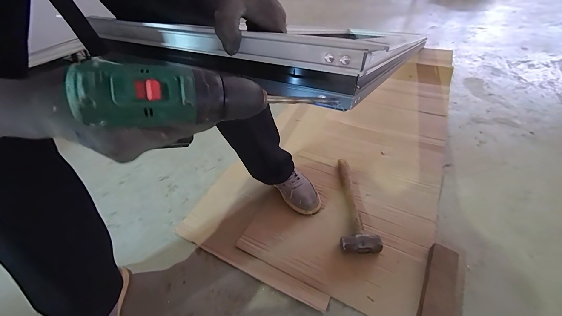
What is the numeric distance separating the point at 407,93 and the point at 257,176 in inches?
37.59

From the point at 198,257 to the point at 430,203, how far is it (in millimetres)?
718

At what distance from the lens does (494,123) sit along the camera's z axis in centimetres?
103.9

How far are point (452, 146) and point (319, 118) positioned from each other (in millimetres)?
545

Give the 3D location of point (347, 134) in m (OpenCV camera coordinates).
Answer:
(0.286, -0.101, 1.061)

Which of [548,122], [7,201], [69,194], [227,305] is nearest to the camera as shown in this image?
[7,201]

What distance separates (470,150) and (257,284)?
0.927m

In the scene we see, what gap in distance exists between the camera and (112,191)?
0.856 m

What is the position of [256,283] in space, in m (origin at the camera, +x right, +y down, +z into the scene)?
(-0.062, 0.323, 0.635)

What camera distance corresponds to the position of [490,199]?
79.1 centimetres

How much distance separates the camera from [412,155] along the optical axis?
0.941 m

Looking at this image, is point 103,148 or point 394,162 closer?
point 103,148

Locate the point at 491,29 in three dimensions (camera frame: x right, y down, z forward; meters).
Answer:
(1.677, -1.021, 1.963)

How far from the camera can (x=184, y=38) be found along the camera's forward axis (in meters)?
0.363

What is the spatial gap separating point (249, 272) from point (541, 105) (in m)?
1.420

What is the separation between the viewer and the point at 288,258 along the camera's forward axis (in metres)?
0.671

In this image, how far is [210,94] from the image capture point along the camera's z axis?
0.207 metres

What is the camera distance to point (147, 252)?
72.2cm

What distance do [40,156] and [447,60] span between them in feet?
6.160

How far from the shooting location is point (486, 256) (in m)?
0.647

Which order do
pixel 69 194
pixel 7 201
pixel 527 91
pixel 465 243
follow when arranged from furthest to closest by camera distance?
pixel 527 91 → pixel 465 243 → pixel 69 194 → pixel 7 201

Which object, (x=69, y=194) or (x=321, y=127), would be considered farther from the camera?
(x=321, y=127)

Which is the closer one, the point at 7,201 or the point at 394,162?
the point at 7,201
